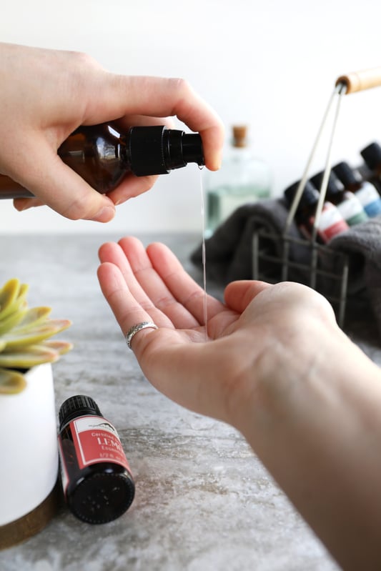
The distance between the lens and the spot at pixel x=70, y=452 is 410 millimetres.
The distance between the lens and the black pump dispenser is 445 millimetres.
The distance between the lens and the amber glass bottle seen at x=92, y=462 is 400 millimetres.
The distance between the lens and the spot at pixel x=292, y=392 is 393 millimetres.
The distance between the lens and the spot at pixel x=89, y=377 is 546 millimetres.
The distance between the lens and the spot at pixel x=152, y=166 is 449 millimetres.
